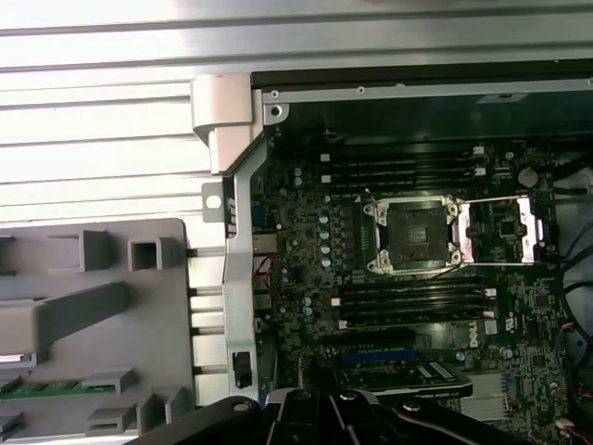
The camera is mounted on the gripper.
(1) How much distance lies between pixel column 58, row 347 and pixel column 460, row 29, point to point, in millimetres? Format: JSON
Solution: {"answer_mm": 523}
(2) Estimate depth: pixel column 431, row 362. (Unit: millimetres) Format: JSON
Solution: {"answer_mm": 333}
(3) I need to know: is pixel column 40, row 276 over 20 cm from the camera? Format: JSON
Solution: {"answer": true}
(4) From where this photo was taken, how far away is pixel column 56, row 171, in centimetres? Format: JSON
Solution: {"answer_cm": 37.4}
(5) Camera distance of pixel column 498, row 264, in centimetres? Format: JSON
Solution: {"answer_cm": 35.9}
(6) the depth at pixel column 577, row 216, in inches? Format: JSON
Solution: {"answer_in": 14.9}
